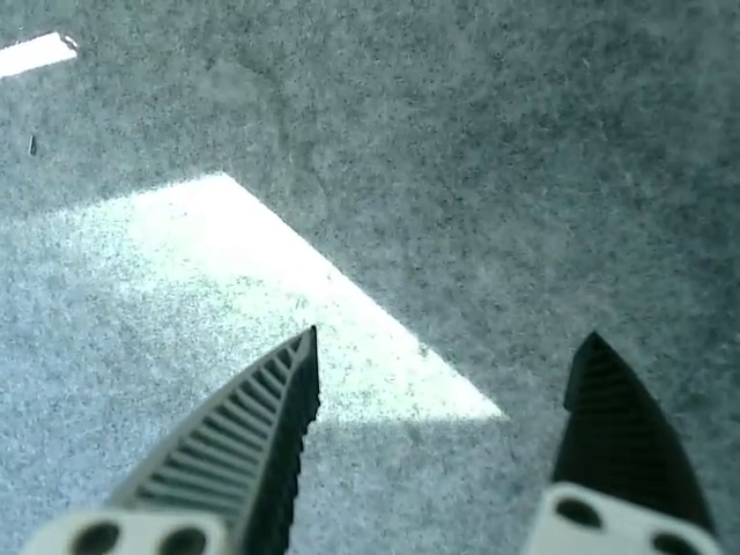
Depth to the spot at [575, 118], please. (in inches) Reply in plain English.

In this image, the depth of the spot at [575, 118] is roughly 8.0 inches.

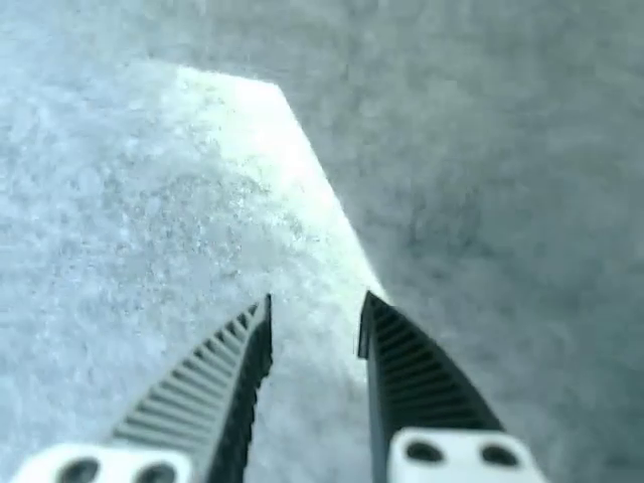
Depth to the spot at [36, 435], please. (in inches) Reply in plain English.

In this image, the depth of the spot at [36, 435] is roughly 8.8 inches.

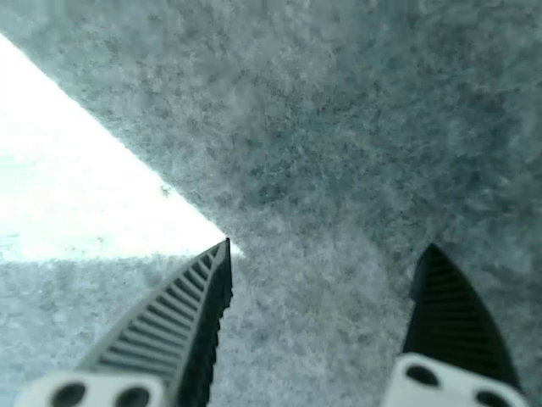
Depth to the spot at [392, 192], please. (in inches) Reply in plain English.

In this image, the depth of the spot at [392, 192] is roughly 5.3 inches.

